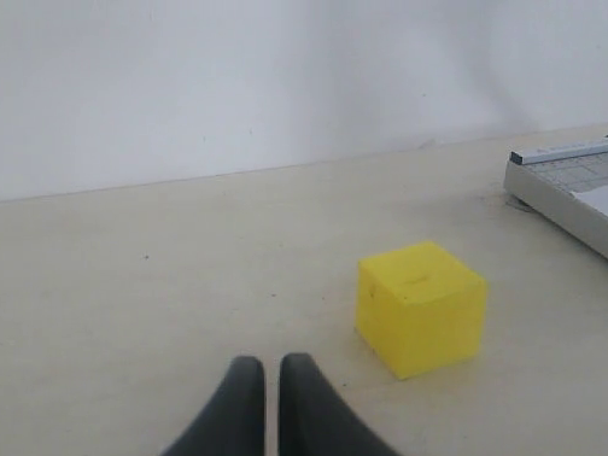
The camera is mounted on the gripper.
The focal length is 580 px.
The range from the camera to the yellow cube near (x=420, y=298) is 36.2 centimeters.
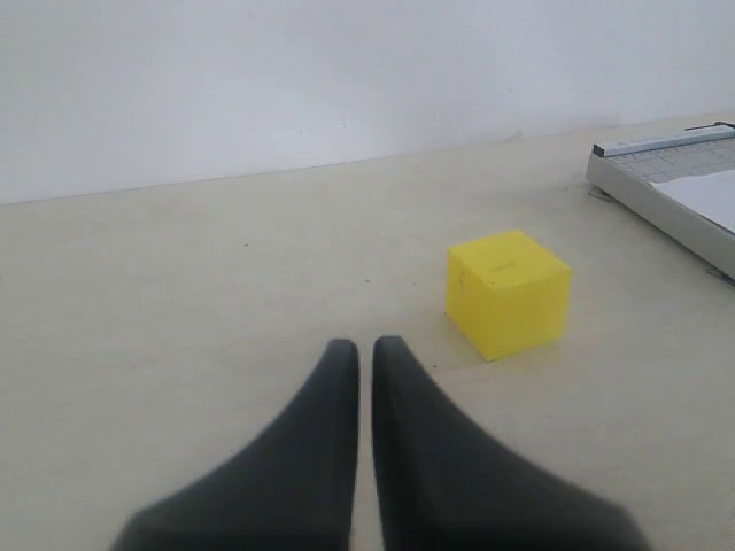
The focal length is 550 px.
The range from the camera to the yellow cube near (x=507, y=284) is 36.2 centimeters.
